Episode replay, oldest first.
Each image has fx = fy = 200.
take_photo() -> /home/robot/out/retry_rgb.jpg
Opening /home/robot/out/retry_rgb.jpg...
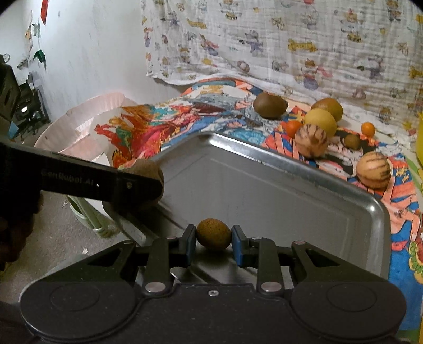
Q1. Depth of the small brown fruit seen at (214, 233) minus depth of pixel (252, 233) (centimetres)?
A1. -5 cm

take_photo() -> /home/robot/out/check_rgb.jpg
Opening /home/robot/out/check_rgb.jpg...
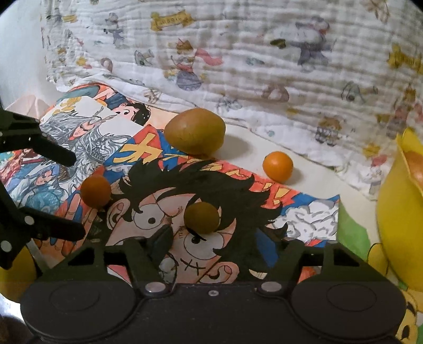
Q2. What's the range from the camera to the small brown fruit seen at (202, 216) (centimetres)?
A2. 16 cm

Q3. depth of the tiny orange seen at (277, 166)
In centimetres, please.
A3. 21 cm

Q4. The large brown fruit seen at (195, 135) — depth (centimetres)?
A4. 21 cm

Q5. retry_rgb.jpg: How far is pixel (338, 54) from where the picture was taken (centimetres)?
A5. 31 cm

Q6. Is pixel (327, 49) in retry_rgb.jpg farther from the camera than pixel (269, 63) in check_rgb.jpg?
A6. Yes

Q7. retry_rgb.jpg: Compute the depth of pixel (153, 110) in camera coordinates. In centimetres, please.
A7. 38 cm

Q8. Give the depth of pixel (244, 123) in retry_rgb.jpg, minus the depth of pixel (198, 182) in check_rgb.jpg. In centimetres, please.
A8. 15 cm

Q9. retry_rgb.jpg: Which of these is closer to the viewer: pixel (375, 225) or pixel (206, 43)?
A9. Pixel (375, 225)

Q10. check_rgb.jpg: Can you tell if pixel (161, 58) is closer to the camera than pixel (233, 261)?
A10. No

